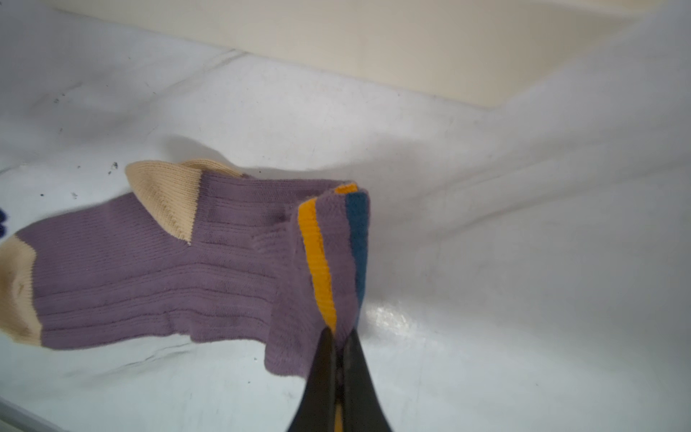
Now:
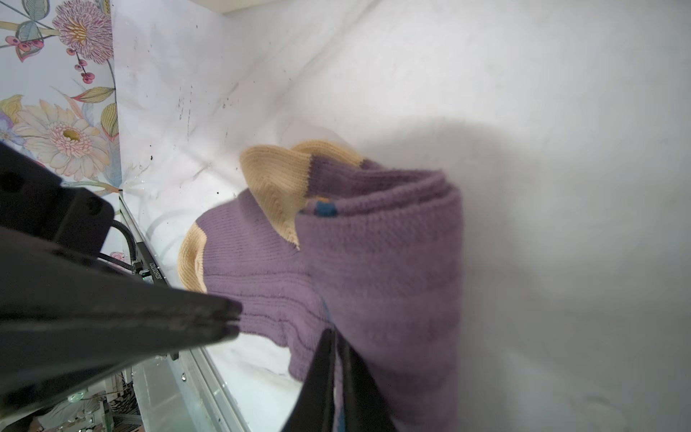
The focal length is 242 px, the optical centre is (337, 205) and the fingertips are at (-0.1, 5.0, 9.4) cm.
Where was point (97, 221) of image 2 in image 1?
out of view
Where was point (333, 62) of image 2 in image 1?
[196, 89]
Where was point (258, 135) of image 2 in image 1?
[112, 135]
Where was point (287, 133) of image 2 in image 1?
[151, 137]
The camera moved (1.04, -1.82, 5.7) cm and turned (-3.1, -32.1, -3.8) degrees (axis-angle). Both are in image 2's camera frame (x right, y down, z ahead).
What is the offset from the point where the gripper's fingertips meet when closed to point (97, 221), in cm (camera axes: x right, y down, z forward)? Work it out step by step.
In image 1: out of view, so can't triangulate
Depth by eye ≈ 9.9 cm
Right of the camera = (x - centre x) × depth / focal length = (97 - 337) × 9.9 / 242 = -9.8 cm
Down from the camera = (y - centre y) × depth / focal length = (221 - 205) × 9.9 / 242 = 0.7 cm
From the fingertips = (right, down, depth) - fingertips = (-9.8, 0.7, 9.9) - (-0.1, 5.0, 9.4) = (-9.7, -4.3, 0.5) cm
Between the fingers? no
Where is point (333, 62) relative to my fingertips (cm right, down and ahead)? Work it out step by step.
In image 1: (196, 89)
Lens distortion: small, but non-square pixels can throw off triangulation
Depth by eye ≈ 9.8 cm
Right of the camera ≈ -0.2 cm
Down from the camera ≈ -5.4 cm
From the fingertips = (right, down, depth) - fingertips = (-0.2, -5.4, 9.8) - (-0.1, 5.0, 9.4) = (-0.1, -10.4, 0.4) cm
Between the fingers? no
